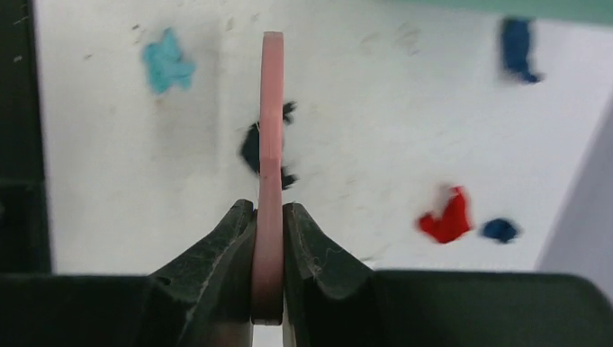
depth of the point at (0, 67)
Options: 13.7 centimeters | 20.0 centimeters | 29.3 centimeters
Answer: 29.3 centimeters
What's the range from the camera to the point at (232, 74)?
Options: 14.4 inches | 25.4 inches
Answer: 14.4 inches
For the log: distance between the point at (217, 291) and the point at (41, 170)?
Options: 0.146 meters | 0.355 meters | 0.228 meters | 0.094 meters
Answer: 0.355 meters
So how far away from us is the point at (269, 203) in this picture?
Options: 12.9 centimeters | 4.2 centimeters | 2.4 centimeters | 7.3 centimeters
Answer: 12.9 centimeters
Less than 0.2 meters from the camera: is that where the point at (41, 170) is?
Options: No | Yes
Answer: No
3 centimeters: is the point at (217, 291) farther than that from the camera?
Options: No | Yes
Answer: Yes
